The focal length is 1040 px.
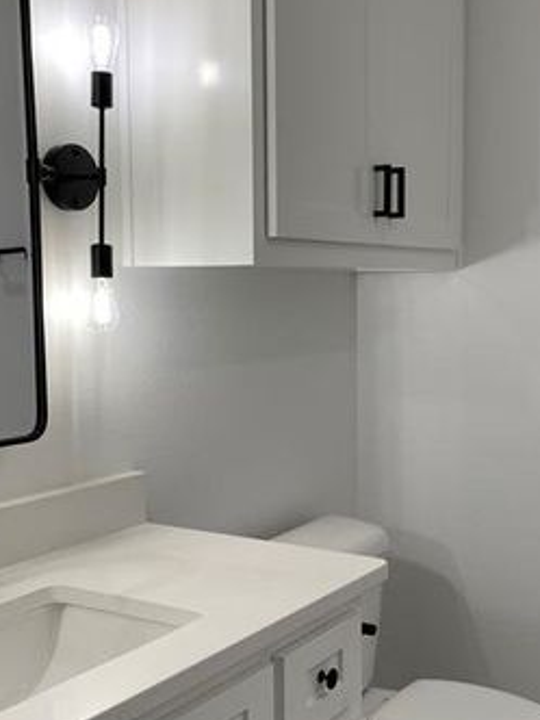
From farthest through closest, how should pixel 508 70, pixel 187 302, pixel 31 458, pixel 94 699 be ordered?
pixel 508 70
pixel 187 302
pixel 31 458
pixel 94 699

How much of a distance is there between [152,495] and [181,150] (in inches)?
24.9

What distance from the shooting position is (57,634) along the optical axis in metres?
1.51

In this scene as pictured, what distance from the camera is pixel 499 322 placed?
2.42 metres

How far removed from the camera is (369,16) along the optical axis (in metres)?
1.98

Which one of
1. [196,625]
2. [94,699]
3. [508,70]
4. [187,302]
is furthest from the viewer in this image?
[508,70]

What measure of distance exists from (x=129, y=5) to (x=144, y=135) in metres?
0.22

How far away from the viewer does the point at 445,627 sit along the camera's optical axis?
2554 millimetres

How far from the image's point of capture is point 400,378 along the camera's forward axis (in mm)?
2565

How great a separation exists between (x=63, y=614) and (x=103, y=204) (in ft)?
2.24

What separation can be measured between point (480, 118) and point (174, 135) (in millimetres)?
937

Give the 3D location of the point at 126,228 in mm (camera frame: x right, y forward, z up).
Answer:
(-249, 1840, 229)

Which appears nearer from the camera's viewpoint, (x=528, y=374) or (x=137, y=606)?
(x=137, y=606)

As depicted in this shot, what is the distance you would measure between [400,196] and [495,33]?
0.58 m

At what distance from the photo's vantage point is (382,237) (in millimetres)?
2063

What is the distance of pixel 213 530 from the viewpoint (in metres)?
2.11

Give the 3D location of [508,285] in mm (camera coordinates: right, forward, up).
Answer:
(556, 2407, 175)

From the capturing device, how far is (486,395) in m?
2.45

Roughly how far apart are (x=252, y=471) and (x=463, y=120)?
3.13 feet

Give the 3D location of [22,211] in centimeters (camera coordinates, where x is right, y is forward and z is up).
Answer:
(-38, 164, 23)

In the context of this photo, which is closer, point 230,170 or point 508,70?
point 230,170

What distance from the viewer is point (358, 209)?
197 cm

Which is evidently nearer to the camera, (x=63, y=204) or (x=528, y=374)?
(x=63, y=204)
